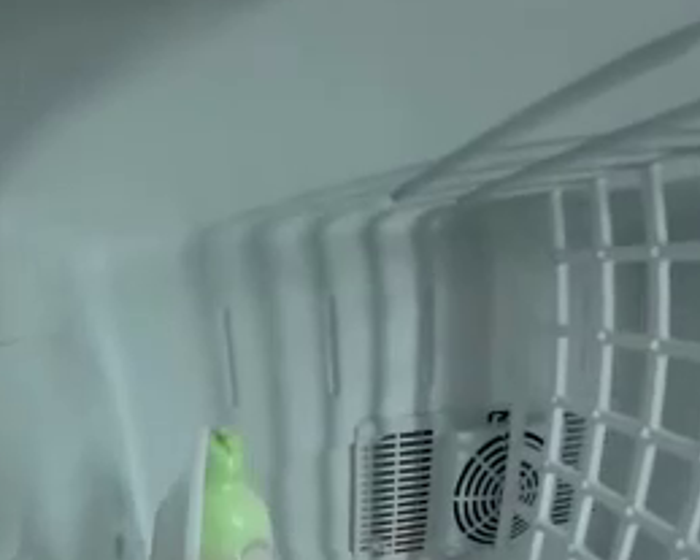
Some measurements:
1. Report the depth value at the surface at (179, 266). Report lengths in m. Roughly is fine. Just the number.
0.22
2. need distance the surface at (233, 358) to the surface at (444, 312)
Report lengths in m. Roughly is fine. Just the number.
0.13
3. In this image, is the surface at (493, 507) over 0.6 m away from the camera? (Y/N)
N
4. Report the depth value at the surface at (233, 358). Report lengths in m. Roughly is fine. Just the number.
0.23
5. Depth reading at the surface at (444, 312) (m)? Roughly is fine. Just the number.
0.27
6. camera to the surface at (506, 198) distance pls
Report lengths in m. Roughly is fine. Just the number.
0.26
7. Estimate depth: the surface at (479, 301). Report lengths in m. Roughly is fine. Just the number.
0.28
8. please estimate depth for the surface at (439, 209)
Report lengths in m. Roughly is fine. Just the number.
0.26
